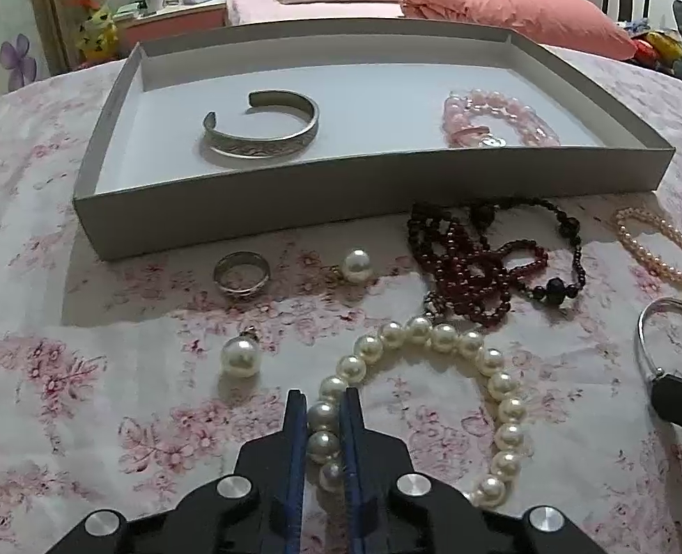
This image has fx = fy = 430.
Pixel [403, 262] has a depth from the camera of 7 in.
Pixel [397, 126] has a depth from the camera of 9 in.
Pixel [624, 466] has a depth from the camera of 4 in.
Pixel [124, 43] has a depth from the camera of 60 in.
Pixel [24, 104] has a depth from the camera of 11 in.
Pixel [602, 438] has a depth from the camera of 5 in.
